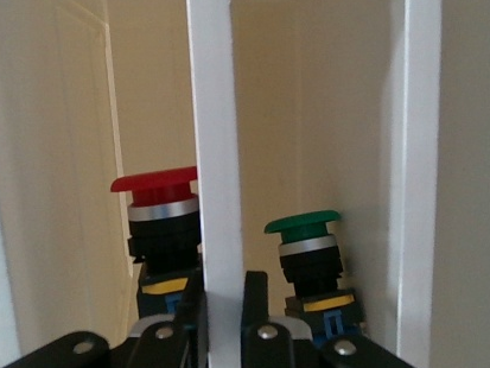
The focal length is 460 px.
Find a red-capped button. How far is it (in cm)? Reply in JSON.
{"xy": [159, 188], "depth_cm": 19.8}
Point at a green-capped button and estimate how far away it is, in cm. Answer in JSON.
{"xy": [309, 224], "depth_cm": 22.2}
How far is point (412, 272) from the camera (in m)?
0.156
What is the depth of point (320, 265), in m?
0.216
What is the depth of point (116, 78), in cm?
38.2
